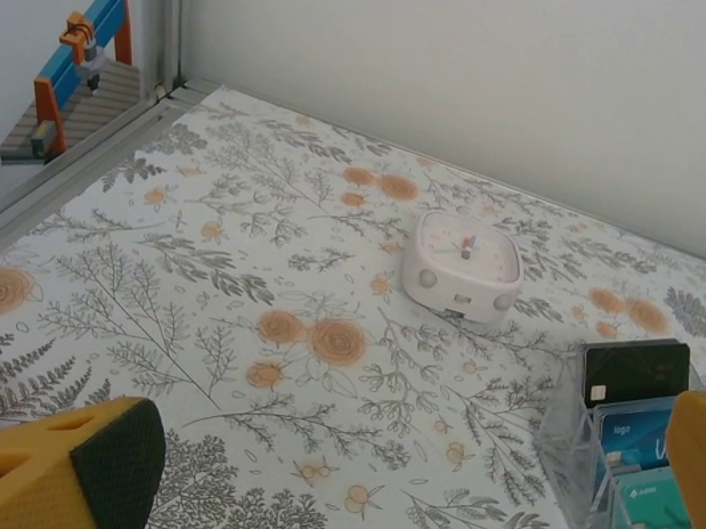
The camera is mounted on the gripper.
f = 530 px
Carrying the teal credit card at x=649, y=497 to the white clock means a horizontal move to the left in the frame.
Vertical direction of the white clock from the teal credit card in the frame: up
